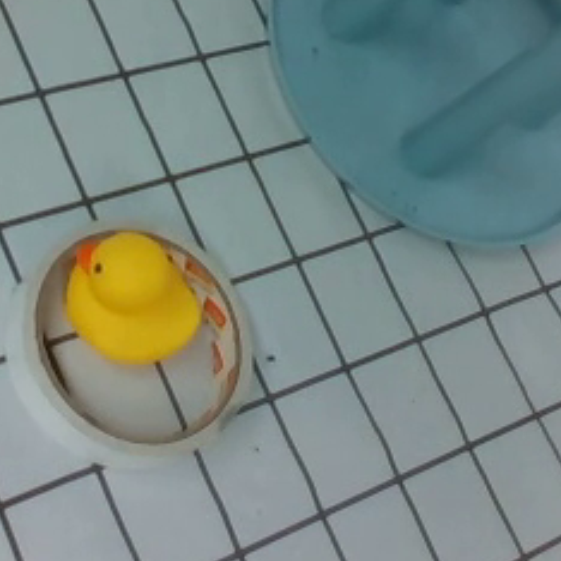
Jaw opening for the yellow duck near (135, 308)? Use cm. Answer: 4.3
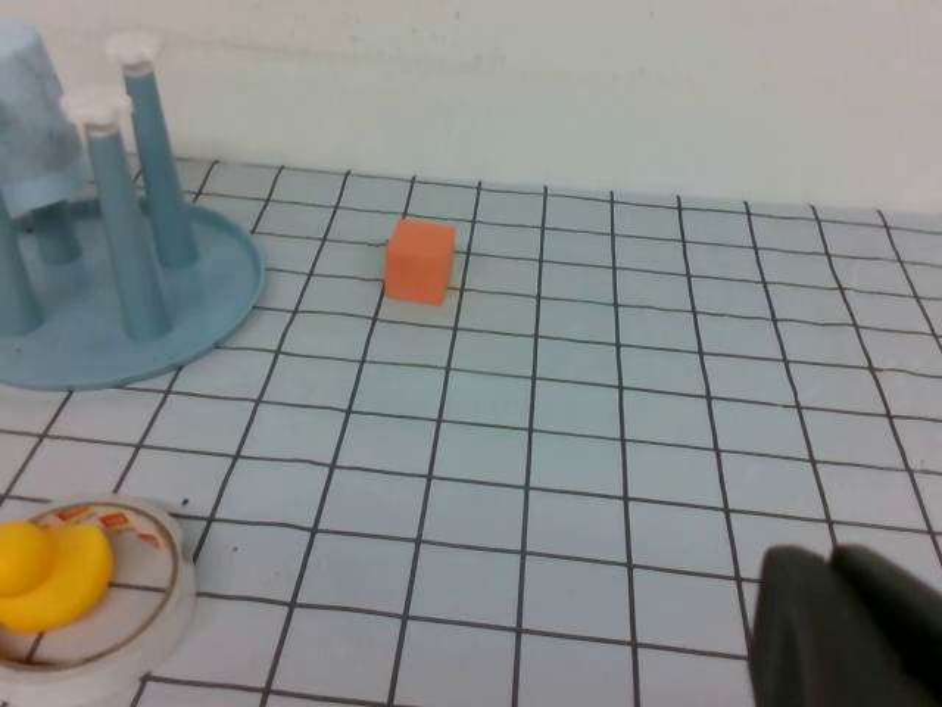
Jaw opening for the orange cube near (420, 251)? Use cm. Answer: 4.0
